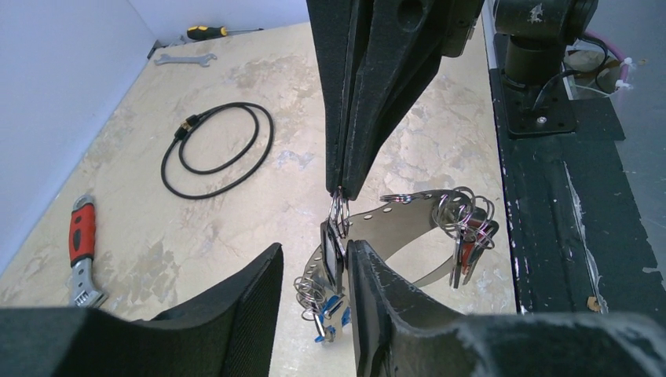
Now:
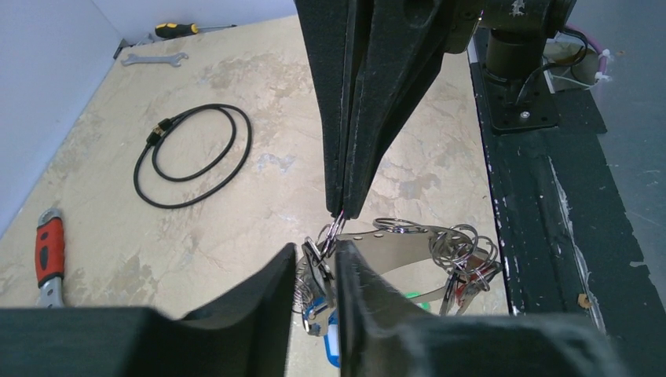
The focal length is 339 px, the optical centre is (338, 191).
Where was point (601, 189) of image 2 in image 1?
[617, 195]
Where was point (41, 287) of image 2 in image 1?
[73, 266]
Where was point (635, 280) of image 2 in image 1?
[647, 286]
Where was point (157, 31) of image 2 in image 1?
[189, 33]
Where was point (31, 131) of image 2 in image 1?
[71, 123]
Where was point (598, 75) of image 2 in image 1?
[618, 83]
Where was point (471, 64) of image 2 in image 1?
[490, 70]
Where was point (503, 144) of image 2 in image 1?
[518, 148]
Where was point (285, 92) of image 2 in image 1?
[307, 93]
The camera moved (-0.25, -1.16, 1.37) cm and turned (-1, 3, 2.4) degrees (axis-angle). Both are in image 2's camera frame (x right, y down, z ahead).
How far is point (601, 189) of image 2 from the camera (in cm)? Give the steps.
In image 1: (617, 195)
Lens distortion: small
With the camera's turn undone = (617, 195) rotated by (1, -3, -2.4) degrees = (588, 178)
Parallax in x = 588 − 601 = -13 px
Pixels from centre = 588 − 338 = 250 px
Depth = (focal length × move right − pixels from centre × move ahead) / parallax = (339 × (-0.25) − 250 × 1.37) / (-13) = (-84.75 − 342.5) / (-13) = -427.25 / (-13) = 32.9 cm
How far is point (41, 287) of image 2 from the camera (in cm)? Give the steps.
In image 1: (73, 266)
Lens distortion: small
With the camera's turn undone = (73, 266) rotated by (1, -3, -2.4) degrees = (48, 275)
Parallax in y = 275 − 287 = -12 px
Pixels from centre = 275 − 191 = 84 px
Depth = (focal length × move down − pixels from centre × move ahead) / parallax = (339 × (-1.16) − 84 × 1.37) / (-12) = (-393.24 − 115.08) / (-12) = -508.32 / (-12) = 42.4 cm
